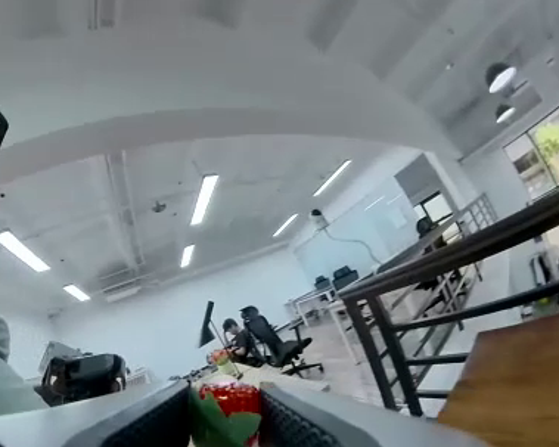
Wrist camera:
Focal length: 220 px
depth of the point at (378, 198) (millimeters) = 5648
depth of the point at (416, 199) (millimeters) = 5068
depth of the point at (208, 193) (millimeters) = 3149
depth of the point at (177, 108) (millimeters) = 1089
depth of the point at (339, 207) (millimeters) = 6669
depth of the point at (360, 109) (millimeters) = 2418
